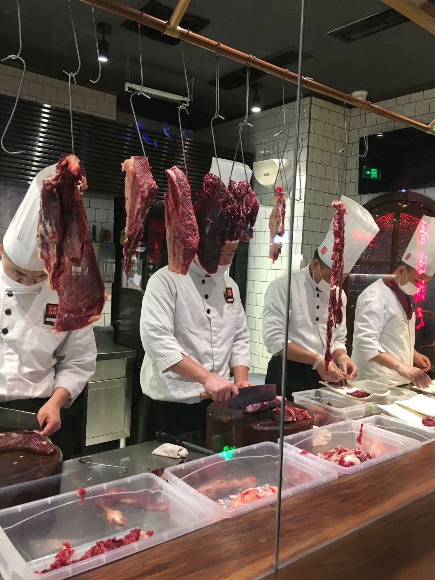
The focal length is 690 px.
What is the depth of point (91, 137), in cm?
226.5
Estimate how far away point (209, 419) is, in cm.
255.3
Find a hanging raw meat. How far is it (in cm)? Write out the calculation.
Location: (69, 247)
Opposite edges: (61, 157), (78, 327)
Apparent span = sqrt((78 - 61)^2 + (327 - 157)^2) = 171 px
Real span ≈ 54.3 cm
Depth = focal length * real span / apparent span = 690 * 54.3 / 171 = 219.1 cm
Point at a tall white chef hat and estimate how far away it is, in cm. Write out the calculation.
Location: (353, 235)
Opposite edges: (330, 267), (365, 209)
Apparent span = sqrt((365 - 330)^2 + (267 - 209)^2) = 68 px
Real span ≈ 28.5 cm
Depth = focal length * real span / apparent span = 690 * 28.5 / 68 = 289.2 cm
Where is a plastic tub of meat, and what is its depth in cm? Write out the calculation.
Location: (246, 478)
Opposite edges: (170, 482), (334, 471)
Apparent span = sqrt((334 - 170)^2 + (482 - 471)^2) = 164 px
Real span ≈ 55.9 cm
Depth = focal length * real span / apparent span = 690 * 55.9 / 164 = 235.2 cm
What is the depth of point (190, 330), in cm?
253.0
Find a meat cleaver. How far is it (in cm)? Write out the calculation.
Location: (249, 395)
Opposite edges: (201, 398), (276, 391)
Apparent span = sqrt((276 - 201)^2 + (398 - 391)^2) = 75 px
Real span ≈ 27.6 cm
Depth = focal length * real span / apparent span = 690 * 27.6 / 75 = 253.9 cm
